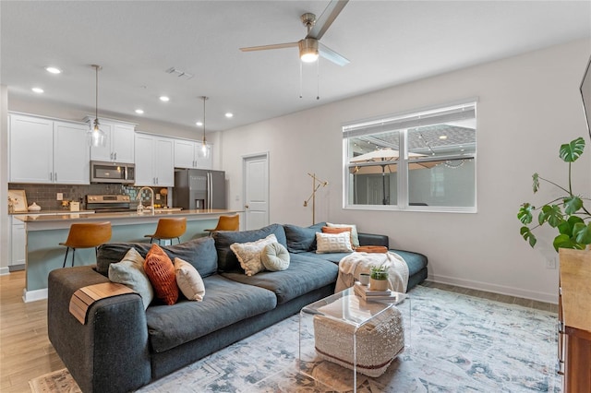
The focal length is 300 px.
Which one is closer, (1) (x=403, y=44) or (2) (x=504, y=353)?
(2) (x=504, y=353)

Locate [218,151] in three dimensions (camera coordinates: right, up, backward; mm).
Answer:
(-1884, 1094, -7391)

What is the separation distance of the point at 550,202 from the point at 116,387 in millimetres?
4085

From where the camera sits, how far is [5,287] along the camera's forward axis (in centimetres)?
388

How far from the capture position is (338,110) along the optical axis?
503 centimetres

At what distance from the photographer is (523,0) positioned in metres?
2.45

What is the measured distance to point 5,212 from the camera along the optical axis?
14.6 ft

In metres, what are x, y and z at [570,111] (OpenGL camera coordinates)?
(2.84, 0.88, -3.12)

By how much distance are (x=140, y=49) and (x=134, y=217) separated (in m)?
2.05

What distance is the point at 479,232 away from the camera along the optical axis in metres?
3.69

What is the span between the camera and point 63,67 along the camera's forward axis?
3.74 meters

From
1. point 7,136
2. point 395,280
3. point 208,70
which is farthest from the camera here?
point 7,136

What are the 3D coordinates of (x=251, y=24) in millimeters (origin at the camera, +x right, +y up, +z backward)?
(-406, 1596, -2803)

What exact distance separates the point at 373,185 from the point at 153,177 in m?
4.55

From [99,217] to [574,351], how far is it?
4.32 m

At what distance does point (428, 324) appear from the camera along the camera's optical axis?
2729 mm

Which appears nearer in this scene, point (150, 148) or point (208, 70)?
point (208, 70)

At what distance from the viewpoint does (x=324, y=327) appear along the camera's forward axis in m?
2.10

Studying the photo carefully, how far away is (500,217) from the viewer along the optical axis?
3.54 meters

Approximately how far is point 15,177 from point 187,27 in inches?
164

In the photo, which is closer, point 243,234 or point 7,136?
point 243,234

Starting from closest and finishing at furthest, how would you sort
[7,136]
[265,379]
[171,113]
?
[265,379] → [7,136] → [171,113]

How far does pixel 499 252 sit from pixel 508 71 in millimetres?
2101
